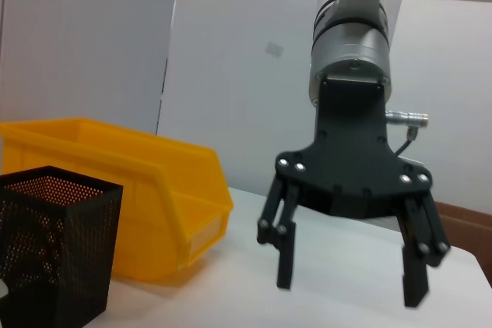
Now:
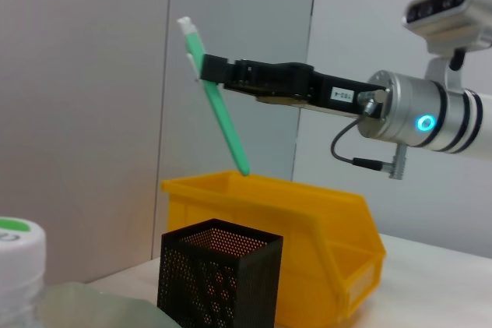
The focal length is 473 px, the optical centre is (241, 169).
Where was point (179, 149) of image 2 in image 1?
[22, 90]
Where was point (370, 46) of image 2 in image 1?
[238, 3]
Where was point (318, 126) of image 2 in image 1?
[185, 80]
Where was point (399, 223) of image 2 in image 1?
[256, 180]
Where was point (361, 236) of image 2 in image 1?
[211, 189]
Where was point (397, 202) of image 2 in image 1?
[255, 160]
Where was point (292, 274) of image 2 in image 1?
[136, 225]
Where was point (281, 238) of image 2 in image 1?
[121, 187]
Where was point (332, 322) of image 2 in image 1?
[172, 271]
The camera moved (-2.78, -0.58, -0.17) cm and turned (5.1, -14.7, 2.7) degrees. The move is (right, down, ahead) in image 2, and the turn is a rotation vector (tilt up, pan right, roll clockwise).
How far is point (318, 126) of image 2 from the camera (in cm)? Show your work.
Same point in image 1: (185, 80)
Lens distortion: small
With the camera's turn undone = (185, 80) rotated by (-5.1, 14.7, -2.7) degrees = (304, 123)
Shift in x = 304 - 318 = -14 px
Pixels from centre = 304 - 241 = 63 px
Depth = (focal length * move right - pixels from centre * move ahead) / shift = (473 * (-2.78) - 63 * (-0.17)) / (-14) = (-1314.94 - (-10.71)) / (-14) = -1304.23 / (-14) = 93.2 cm
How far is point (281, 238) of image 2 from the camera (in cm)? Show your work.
Same point in image 1: (121, 187)
Lens distortion: small
With the camera's turn undone = (121, 187) rotated by (-5.1, 14.7, -2.7) degrees = (246, 231)
Shift in x = 246 - 281 = -35 px
Pixels from centre = 246 - 241 = 5 px
Depth = (focal length * move right - pixels from centre * move ahead) / shift = (473 * (-2.78) - 5 * (-0.17)) / (-35) = (-1314.94 - (-0.85)) / (-35) = -1314.09 / (-35) = 37.5 cm
